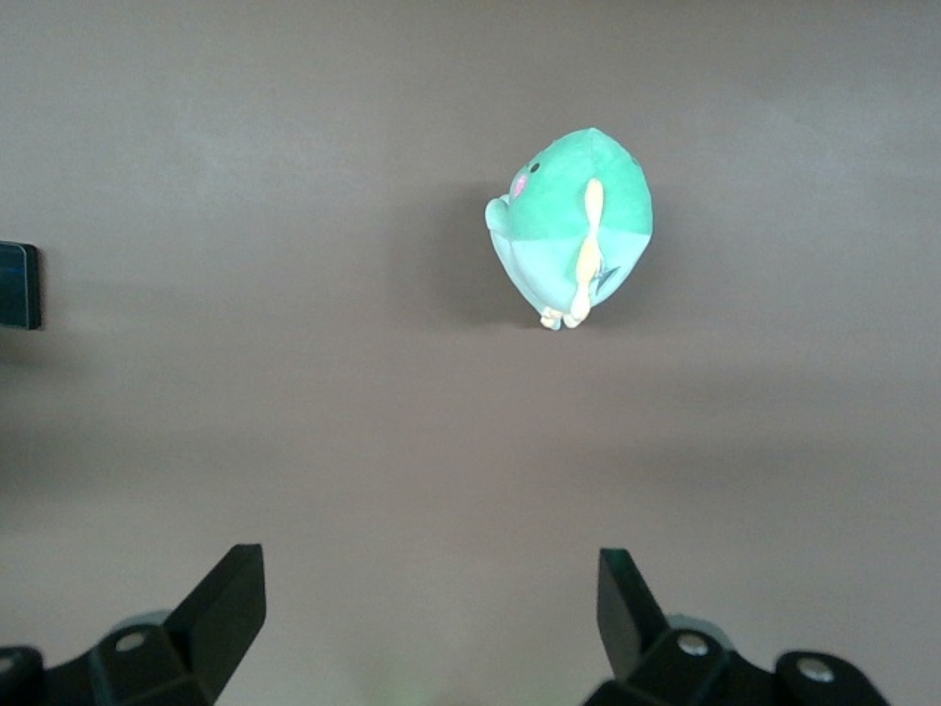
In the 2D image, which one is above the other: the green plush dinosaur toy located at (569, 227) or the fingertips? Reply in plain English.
In the 2D image, the green plush dinosaur toy located at (569, 227) is above the fingertips.
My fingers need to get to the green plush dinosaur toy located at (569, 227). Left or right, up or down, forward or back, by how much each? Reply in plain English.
Reaching the green plush dinosaur toy located at (569, 227) means the fingers travel 7.8 cm right, 12.0 cm up and 23.7 cm forward.
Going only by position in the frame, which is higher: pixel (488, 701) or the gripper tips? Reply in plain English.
The gripper tips are higher in the frame.
